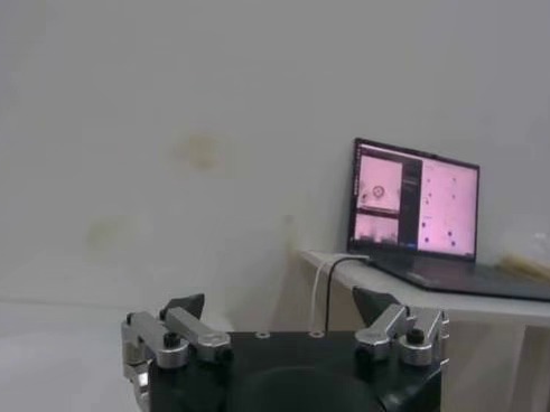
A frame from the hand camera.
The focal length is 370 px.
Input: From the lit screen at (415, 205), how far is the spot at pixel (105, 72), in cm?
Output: about 71.1 cm
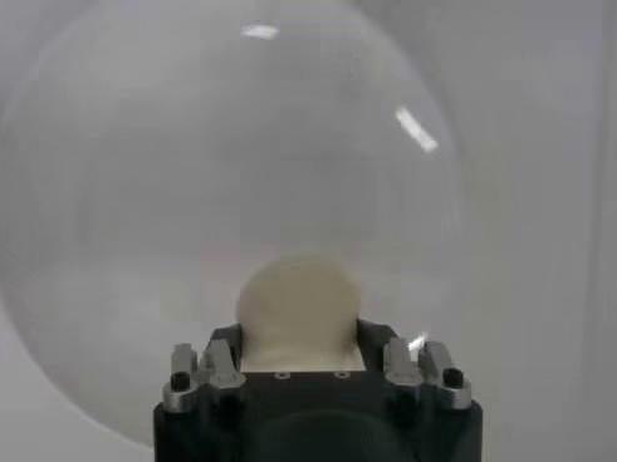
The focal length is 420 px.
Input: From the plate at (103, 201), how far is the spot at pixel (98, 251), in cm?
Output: about 3.2 cm
